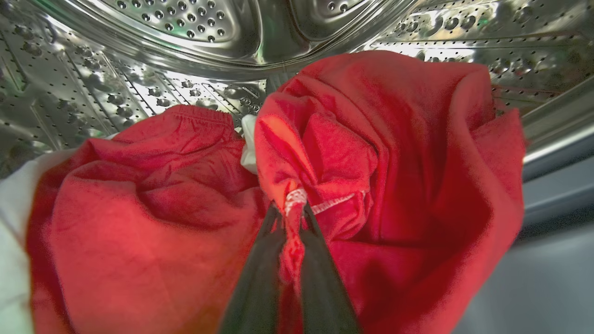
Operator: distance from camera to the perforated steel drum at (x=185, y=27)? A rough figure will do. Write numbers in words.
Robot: twenty-six centimetres
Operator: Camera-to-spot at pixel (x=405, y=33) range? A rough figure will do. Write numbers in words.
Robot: twenty-seven centimetres
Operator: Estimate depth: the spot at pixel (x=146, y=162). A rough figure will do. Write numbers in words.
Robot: sixteen centimetres
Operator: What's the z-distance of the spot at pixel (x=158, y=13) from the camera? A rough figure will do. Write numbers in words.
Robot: twenty-five centimetres
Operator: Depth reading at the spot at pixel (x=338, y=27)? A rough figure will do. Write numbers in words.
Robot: twenty-nine centimetres
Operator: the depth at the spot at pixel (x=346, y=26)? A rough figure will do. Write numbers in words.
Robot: twenty-nine centimetres
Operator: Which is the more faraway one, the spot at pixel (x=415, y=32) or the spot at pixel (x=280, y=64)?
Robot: the spot at pixel (x=280, y=64)
